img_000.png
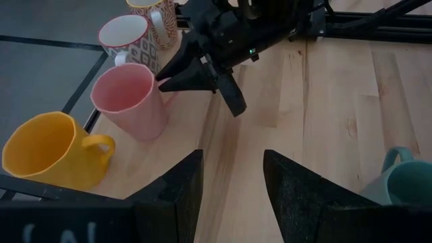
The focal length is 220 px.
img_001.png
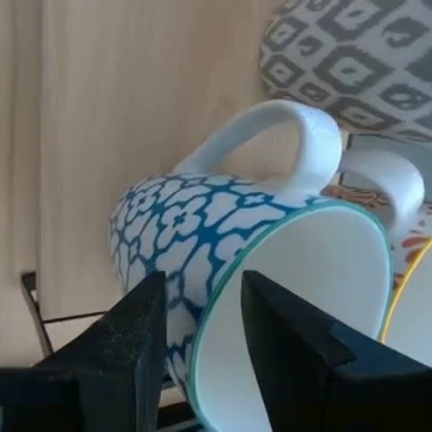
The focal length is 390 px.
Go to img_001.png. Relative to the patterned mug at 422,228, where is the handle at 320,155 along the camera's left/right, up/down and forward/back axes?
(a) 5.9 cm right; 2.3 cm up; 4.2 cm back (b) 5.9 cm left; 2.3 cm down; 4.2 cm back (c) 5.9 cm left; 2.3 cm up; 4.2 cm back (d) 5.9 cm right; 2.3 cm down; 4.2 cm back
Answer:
c
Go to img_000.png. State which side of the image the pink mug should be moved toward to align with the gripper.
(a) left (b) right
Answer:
b
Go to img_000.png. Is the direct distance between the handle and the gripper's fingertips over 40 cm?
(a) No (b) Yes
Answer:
a
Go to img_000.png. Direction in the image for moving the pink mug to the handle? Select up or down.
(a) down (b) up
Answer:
a
